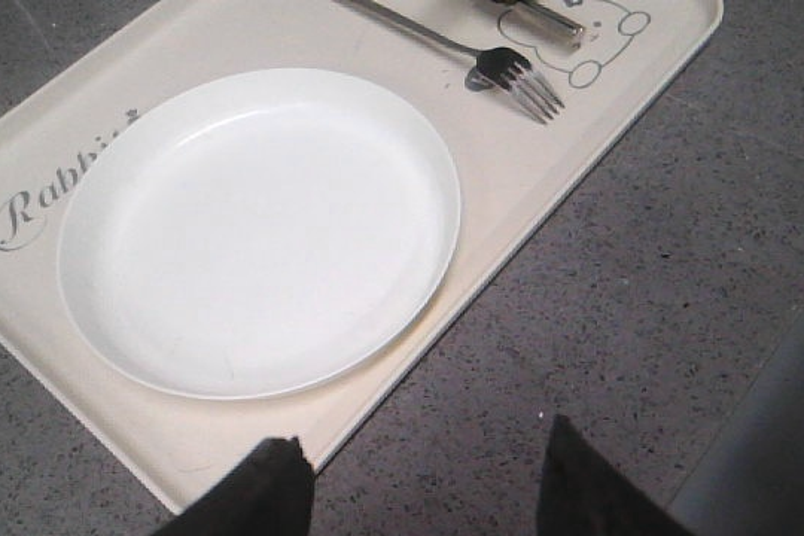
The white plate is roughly 183 mm across.
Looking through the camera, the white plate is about 349 mm away.
